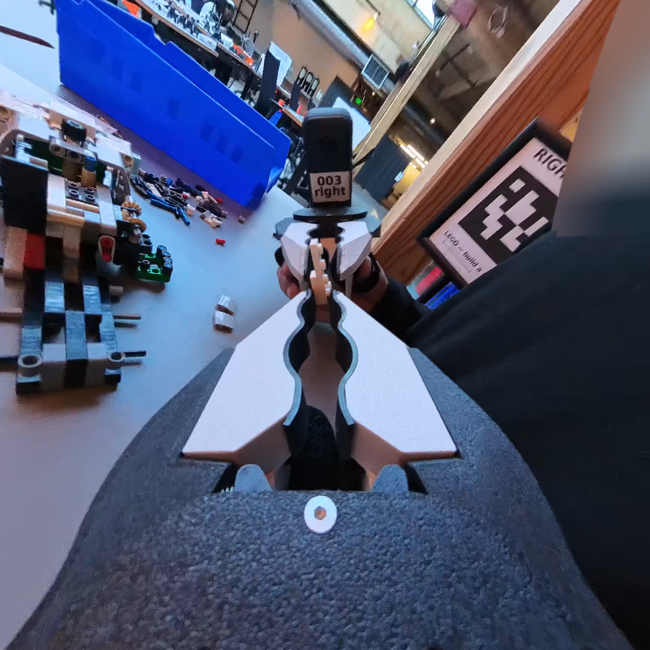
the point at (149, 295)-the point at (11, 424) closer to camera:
the point at (11, 424)
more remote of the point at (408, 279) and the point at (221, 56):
the point at (221, 56)
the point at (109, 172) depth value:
0.20 m
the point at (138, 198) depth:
0.29 m
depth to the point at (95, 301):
0.16 m
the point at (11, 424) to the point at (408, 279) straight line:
0.90 m
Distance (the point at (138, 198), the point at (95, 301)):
0.19 m
